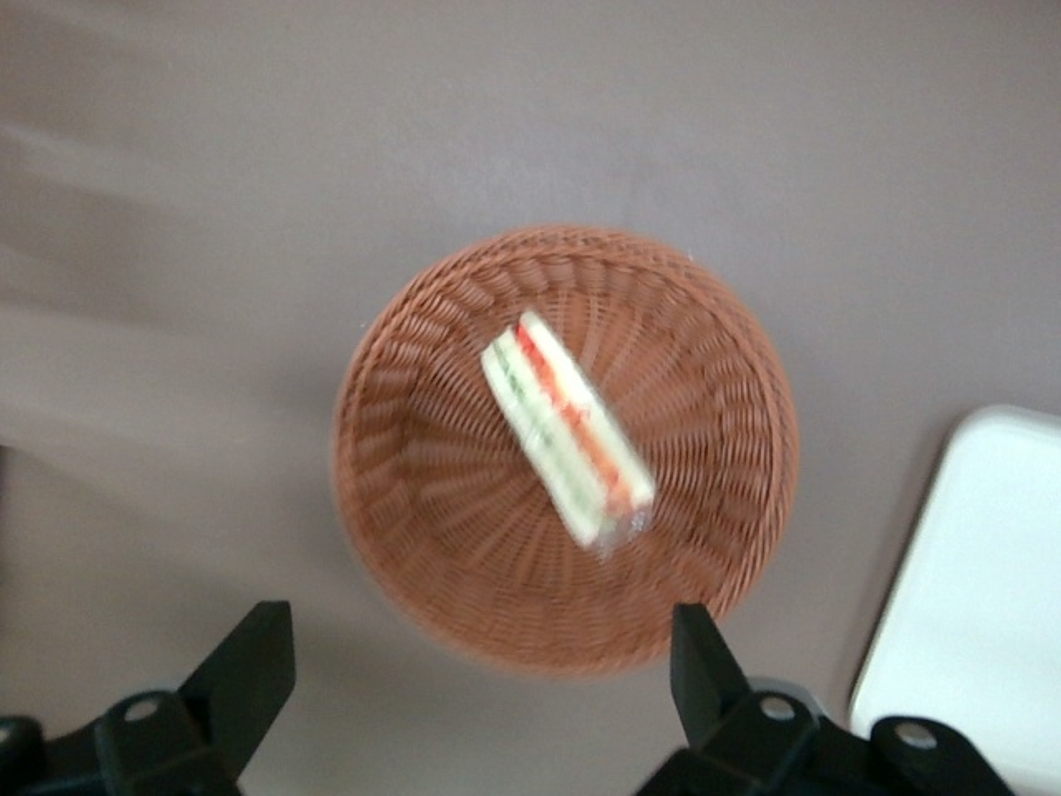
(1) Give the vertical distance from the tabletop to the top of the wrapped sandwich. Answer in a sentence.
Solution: Its top is 13 cm up.
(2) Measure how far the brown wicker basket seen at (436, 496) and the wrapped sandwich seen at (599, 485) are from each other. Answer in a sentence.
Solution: My estimate is 16 cm.
